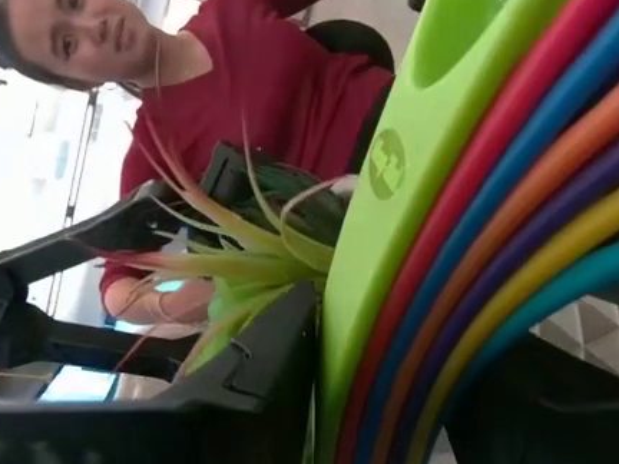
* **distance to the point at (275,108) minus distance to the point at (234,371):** 723 millimetres
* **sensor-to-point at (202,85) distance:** 795 millimetres
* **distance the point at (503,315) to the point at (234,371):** 38 millimetres
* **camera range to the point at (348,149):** 801 millimetres
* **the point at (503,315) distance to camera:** 63 millimetres
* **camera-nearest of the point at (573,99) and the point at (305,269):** the point at (573,99)
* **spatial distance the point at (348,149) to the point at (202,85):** 272 millimetres
